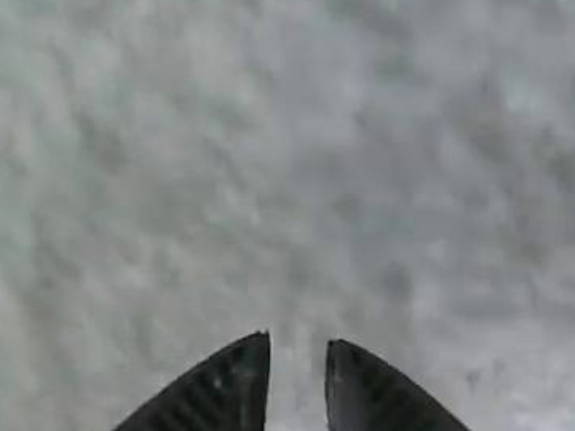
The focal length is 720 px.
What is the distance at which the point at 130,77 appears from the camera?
0.118m

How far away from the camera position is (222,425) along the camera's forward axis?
11.0 cm

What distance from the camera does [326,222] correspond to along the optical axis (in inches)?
4.81

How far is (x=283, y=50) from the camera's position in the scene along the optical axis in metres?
0.113

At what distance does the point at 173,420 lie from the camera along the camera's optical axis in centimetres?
10.8

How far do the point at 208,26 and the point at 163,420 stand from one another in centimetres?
6.0

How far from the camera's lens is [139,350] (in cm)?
13.7

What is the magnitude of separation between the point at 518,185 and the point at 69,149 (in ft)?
0.244

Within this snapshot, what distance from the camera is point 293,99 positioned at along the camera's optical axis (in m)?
0.115

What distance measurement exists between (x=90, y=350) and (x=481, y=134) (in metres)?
0.082

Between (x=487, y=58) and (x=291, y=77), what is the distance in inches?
1.20

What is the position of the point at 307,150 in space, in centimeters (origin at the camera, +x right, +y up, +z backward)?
(0.3, 1.1, -11.8)

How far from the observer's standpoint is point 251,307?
5.13 inches

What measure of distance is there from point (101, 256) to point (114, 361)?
0.072 feet

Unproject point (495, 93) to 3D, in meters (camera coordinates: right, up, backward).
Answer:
(0.032, 0.019, -0.110)

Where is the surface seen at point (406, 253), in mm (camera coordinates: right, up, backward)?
(20, -6, -122)

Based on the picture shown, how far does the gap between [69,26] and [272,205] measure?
42 millimetres

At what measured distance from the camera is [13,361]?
0.466ft
